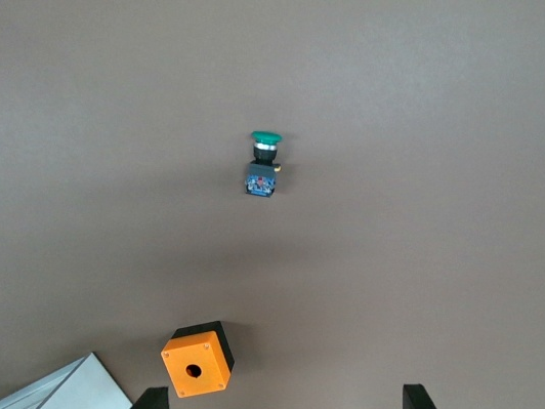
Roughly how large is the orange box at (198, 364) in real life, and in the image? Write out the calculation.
Actual size ≈ 9.9 cm
Edges: (189, 327), (206, 394)
Apparent size = sqrt((206 - 189)^2 + (394 - 327)^2) = 69 px
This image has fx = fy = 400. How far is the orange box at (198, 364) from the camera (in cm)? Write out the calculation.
Distance = focal length * actual size / apparent size = 400 * 9.9 / 69 = 57.4 cm
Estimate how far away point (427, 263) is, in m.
0.563
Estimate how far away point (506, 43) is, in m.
0.473
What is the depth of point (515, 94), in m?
0.491
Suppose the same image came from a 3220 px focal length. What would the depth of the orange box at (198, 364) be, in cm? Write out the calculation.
Distance = focal length * actual size / apparent size = 3220 * 9.9 / 69 = 462.0 cm
